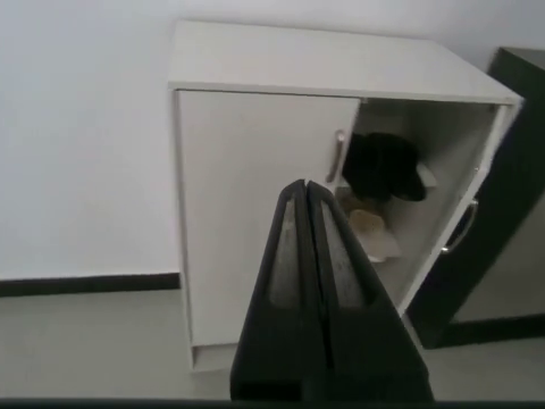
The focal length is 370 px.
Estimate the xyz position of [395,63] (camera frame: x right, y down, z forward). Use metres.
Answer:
(0.125, -0.144, 0.376)

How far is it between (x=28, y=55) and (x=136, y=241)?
29.9 cm

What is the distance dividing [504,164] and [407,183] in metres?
0.16

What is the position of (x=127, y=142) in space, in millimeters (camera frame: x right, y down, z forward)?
(-189, -81, 485)

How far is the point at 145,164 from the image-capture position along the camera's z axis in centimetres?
51.1

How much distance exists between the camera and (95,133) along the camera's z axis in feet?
1.54

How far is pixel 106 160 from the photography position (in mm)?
494

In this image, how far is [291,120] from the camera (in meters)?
0.31

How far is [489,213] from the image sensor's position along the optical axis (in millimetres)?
508

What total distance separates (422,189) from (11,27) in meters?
0.47

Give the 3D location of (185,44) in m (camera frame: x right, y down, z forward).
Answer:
(-0.080, -0.147, 0.343)

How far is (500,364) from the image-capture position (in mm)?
676

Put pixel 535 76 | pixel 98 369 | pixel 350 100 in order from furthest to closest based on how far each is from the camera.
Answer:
1. pixel 98 369
2. pixel 535 76
3. pixel 350 100

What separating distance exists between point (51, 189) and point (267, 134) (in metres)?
0.35

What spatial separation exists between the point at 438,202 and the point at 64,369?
0.60 metres

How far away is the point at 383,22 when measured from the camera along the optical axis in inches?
18.53

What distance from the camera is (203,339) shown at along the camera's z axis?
50.2cm

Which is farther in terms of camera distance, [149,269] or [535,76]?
[149,269]

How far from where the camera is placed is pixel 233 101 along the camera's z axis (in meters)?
0.29

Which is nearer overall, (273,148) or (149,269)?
(273,148)

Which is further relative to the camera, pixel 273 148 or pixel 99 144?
pixel 99 144

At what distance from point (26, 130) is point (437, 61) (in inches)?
19.05

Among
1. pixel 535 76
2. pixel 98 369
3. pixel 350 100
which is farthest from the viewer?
pixel 98 369
